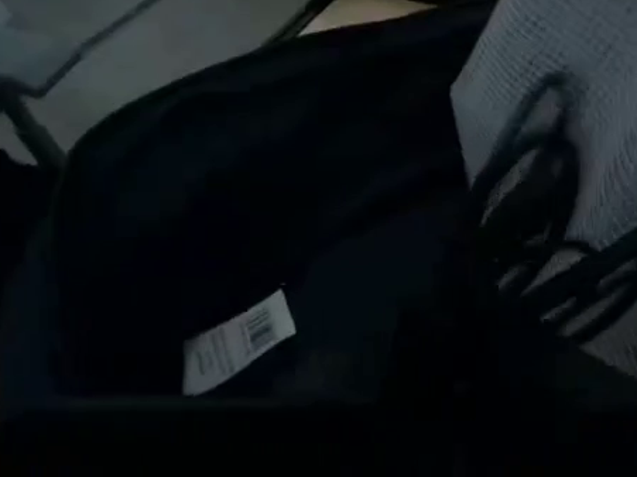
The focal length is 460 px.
In this image, is the white label narrower than 6 cm? (yes/no)
yes
Figure out the length of the white label. Tell me briefly.
Lengthwise, the white label comes in at around 5.5 cm.
Estimate depth: the white label. Tell me briefly.
In camera coordinates, the white label has a depth of 20.8 cm.
